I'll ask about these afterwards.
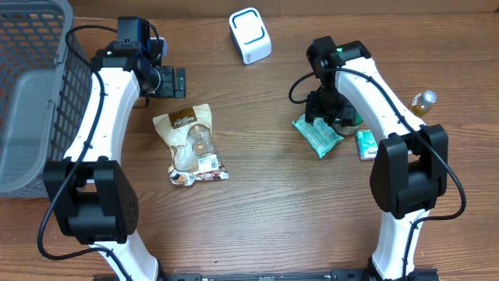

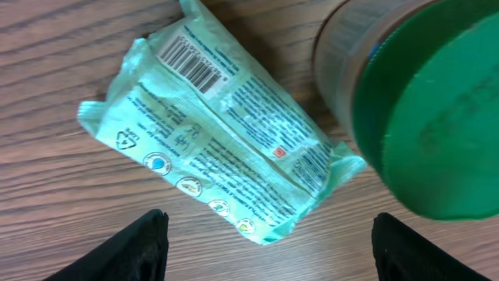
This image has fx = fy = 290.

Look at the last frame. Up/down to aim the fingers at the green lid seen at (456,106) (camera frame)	up
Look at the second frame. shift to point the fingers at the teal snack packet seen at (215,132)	left 2.8 centimetres, up 1.3 centimetres
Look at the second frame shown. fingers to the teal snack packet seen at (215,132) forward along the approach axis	4.5 centimetres
